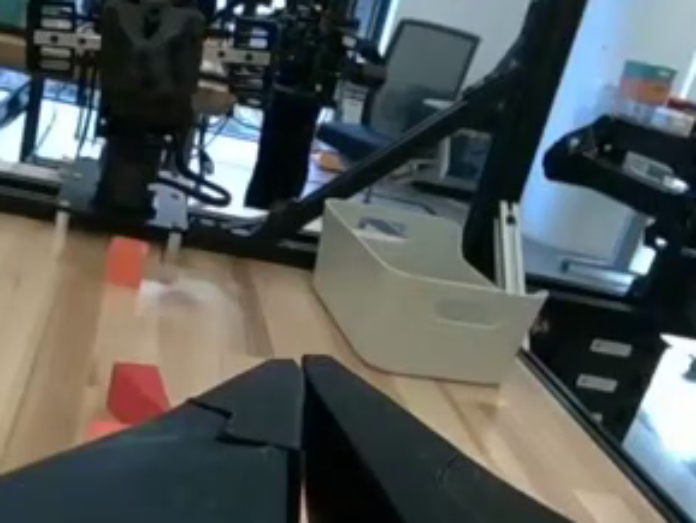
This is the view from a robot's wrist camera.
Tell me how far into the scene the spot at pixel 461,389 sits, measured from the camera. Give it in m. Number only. 0.631
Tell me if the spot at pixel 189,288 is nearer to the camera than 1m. yes
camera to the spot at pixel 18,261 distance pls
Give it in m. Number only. 0.606
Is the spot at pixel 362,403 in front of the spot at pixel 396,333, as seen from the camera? yes
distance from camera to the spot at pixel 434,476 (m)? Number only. 0.072
